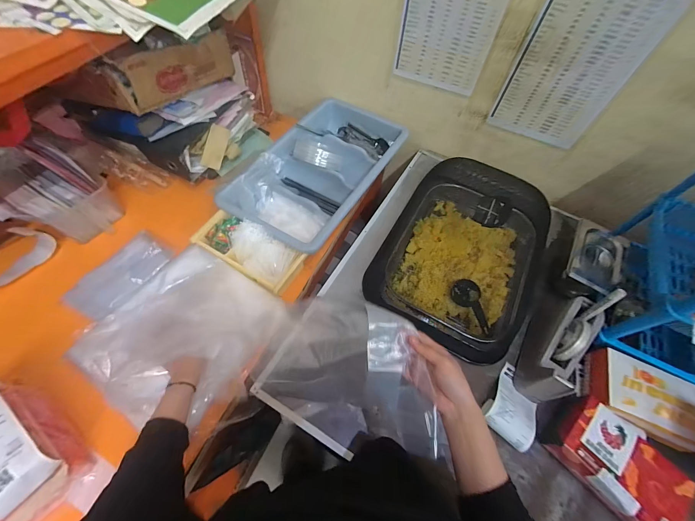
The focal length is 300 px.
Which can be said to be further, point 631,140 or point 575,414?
point 631,140

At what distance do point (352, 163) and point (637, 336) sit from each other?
2.569 ft

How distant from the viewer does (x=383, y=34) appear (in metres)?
0.693

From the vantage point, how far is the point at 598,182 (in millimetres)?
772

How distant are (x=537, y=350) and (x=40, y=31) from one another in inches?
37.16

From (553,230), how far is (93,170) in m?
1.214

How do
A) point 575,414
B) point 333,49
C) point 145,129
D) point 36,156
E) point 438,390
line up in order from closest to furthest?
1. point 438,390
2. point 575,414
3. point 36,156
4. point 145,129
5. point 333,49

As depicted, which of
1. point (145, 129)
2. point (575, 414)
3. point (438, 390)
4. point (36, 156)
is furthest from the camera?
point (145, 129)

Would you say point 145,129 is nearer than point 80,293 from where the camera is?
No

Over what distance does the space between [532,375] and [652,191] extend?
1.585ft

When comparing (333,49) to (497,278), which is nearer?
(497,278)

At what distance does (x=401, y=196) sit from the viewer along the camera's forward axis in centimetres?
78.7

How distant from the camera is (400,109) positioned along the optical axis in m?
0.828

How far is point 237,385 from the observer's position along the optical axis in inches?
21.15

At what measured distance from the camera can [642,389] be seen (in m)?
0.512

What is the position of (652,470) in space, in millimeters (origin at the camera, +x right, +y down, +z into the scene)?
(476, 327, 461)

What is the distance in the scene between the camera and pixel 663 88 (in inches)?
21.35

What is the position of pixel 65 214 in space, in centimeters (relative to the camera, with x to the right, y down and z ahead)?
(-58.5, -9.6, 61.2)

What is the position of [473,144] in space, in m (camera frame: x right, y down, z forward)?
(0.343, -0.314, 0.802)

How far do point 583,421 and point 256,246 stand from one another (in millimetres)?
666

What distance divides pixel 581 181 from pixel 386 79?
1.789 ft

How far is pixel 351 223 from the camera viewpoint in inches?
32.88

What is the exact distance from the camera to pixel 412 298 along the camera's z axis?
62.1cm
